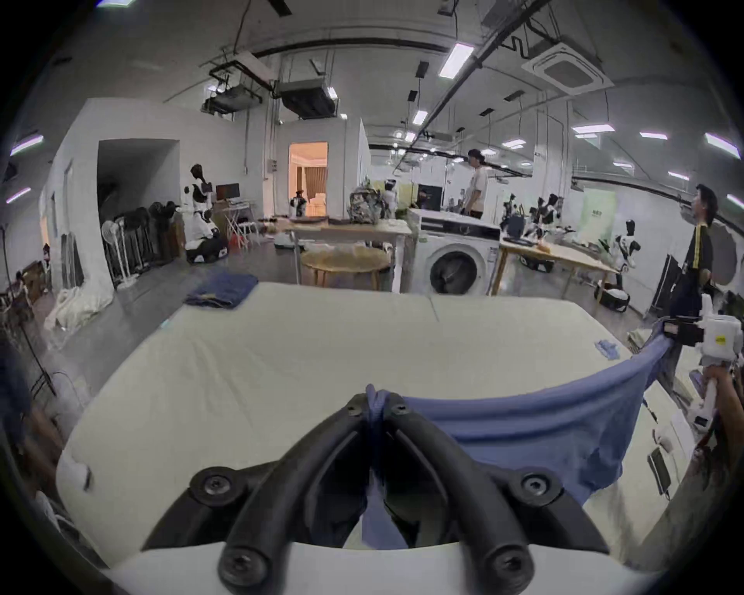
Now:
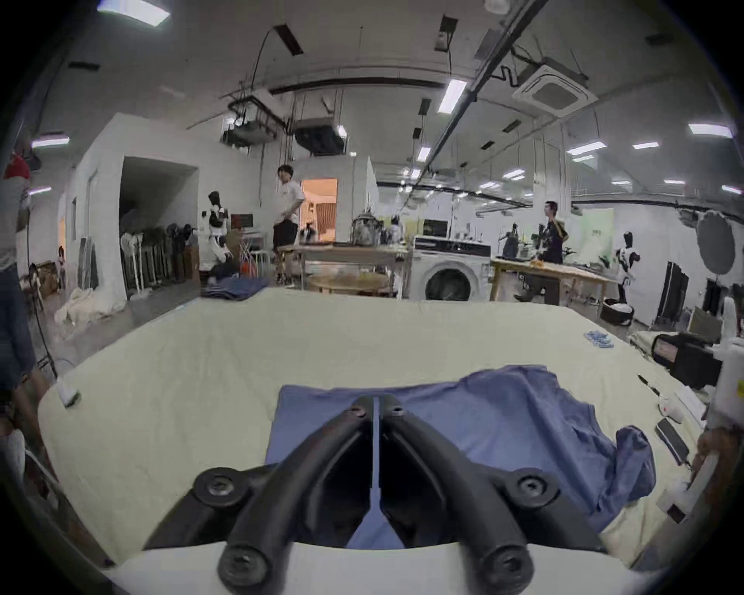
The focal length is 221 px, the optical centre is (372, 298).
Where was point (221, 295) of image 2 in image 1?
[209, 302]
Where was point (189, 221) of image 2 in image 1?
[172, 198]
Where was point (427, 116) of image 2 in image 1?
[424, 79]
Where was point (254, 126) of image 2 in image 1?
[237, 92]
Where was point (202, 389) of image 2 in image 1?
[216, 455]
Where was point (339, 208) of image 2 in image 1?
[329, 173]
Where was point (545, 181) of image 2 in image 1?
[546, 154]
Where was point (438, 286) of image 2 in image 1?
[441, 266]
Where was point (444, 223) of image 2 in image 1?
[439, 189]
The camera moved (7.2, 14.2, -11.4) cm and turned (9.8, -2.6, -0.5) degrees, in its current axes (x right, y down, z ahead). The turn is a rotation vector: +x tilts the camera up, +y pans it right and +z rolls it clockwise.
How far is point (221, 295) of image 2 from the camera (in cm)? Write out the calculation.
In image 1: (209, 302)
Lens distortion: too large to triangulate
Estimated depth ≈ 82.4 cm
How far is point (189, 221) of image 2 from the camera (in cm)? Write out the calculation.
In image 1: (172, 198)
Lens distortion: too large to triangulate
Estimated depth ≈ 360.0 cm
